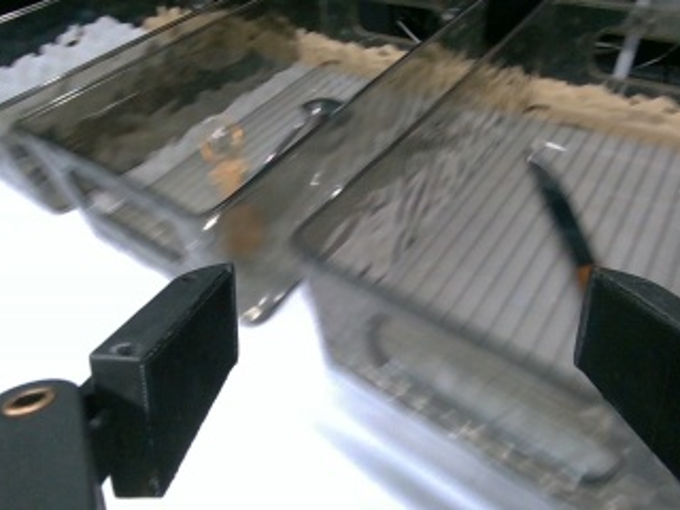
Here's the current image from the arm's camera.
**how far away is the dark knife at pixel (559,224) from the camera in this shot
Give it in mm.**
254 millimeters

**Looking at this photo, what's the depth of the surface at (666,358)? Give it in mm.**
72 millimeters

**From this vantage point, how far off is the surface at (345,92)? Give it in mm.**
381 millimeters

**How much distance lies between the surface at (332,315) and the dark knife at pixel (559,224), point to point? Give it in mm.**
156 millimeters

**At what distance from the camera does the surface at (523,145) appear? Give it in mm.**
304 millimeters

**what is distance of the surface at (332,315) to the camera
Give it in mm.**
171 millimeters

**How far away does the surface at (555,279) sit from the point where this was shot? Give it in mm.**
229 millimeters

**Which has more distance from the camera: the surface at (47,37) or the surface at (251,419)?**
the surface at (47,37)

